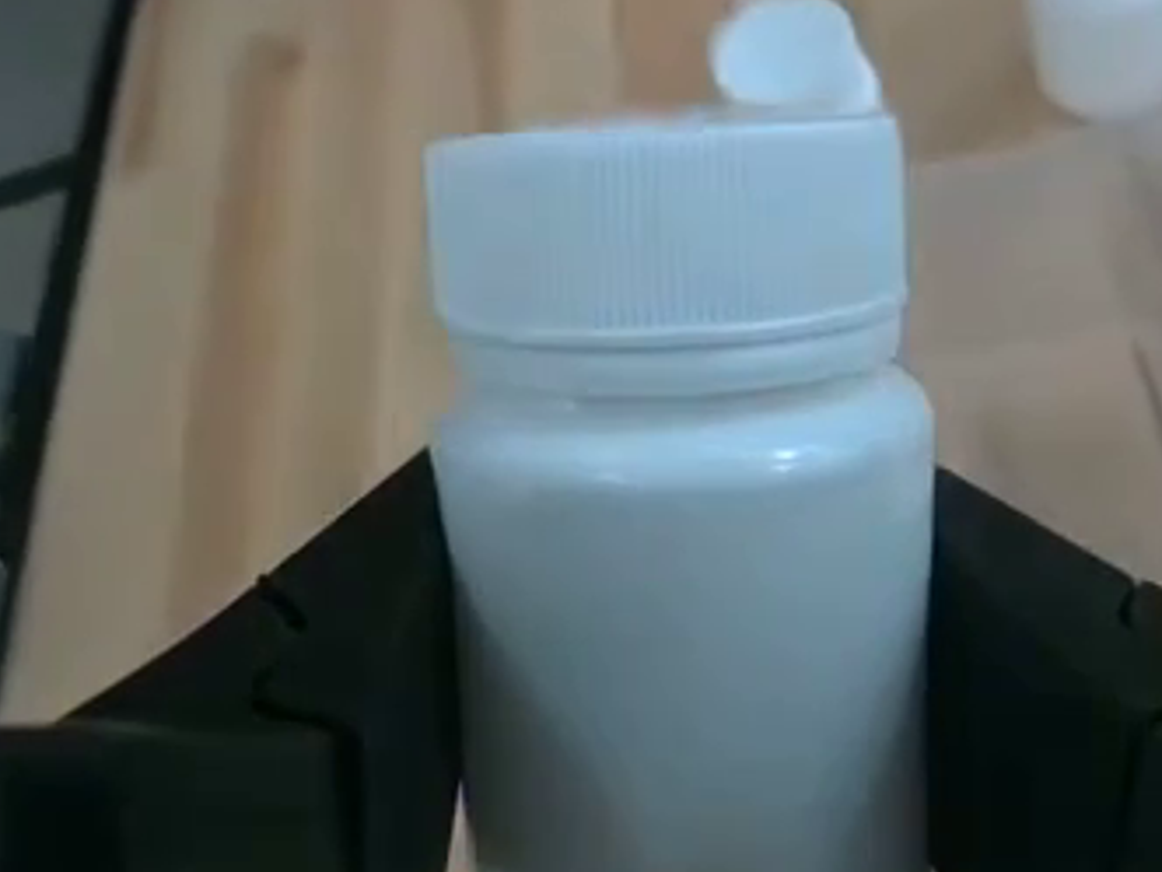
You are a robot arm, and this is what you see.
Prompt: Please work out how wide the ribbed cap @ [701, 229] is. Answer in a sentence.
Response: I'd estimate 0.013m.

Prompt: how long is the ribbed cap @ [701, 229] actually, not in the image
Tell me briefly.
Response: 0.030m end to end.

Prompt: distance from the white pill bottle @ [684, 432] to the ribbed cap @ [701, 229]? Tell me briefly.
Response: Best guess: 0.012m.

Prompt: From the camera, how far is the white pill bottle @ [684, 432]? Tell me briefly.
Response: 0.068m or so.

Prompt: The ribbed cap @ [701, 229] — depth? Tell me briefly.
Response: About 0.066m from the camera.

